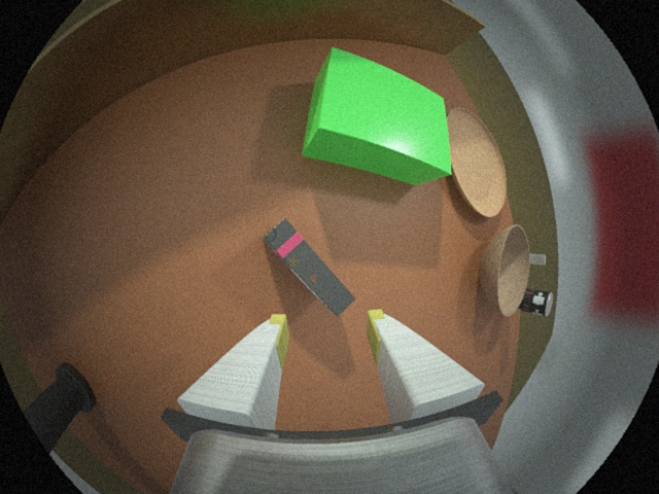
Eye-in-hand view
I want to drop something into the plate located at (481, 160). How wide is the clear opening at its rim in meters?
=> About 0.220 m.
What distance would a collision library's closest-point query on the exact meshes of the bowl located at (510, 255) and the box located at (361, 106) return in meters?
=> About 0.173 m.
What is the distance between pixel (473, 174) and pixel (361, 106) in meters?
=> About 0.296 m.
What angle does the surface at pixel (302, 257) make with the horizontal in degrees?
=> About 0 degrees.
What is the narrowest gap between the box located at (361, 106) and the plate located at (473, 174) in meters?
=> About 0.048 m.
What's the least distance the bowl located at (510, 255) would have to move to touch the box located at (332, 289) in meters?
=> About 0.266 m.
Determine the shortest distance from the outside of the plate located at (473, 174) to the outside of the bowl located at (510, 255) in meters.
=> About 0.033 m.
